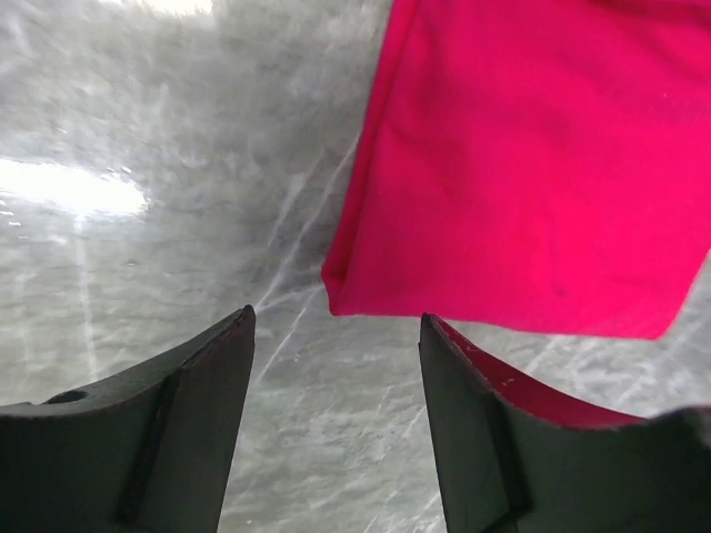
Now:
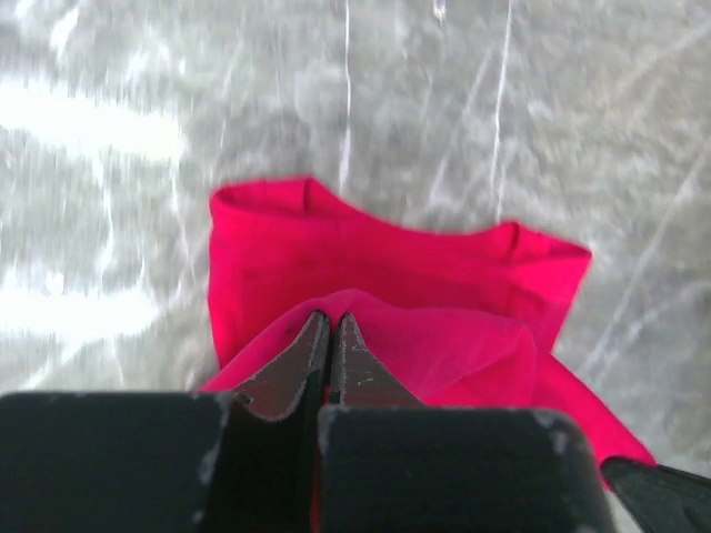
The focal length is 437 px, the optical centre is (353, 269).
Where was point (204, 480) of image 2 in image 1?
on the gripper
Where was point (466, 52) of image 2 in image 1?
out of view
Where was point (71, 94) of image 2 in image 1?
out of view
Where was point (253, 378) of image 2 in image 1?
on the gripper
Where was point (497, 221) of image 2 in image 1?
out of view
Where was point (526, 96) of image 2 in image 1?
out of view
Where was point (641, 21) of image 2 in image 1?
out of view
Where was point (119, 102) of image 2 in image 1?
out of view
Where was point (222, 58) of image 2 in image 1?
out of view
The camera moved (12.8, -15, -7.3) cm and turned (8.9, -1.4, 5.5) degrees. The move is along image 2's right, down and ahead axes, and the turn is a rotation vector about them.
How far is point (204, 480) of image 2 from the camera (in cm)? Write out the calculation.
Match in image 1: it moves with the camera, so can't triangulate
Depth ≈ 3.4 cm
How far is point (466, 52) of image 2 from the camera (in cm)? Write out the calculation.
Match in image 1: out of view, so can't triangulate
Depth ≈ 25.2 cm
